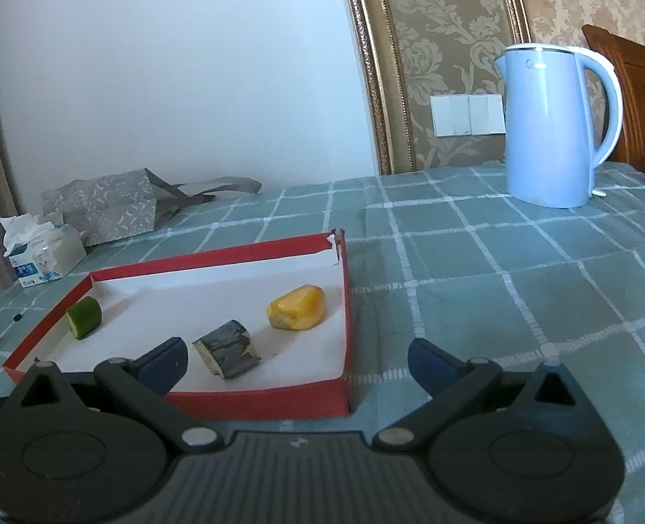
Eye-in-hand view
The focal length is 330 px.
depth of the spot at pixel (15, 175): 80.9 centimetres
depth of the spot at pixel (353, 409): 18.8 centimetres
depth of the spot at pixel (208, 361): 22.0 centimetres
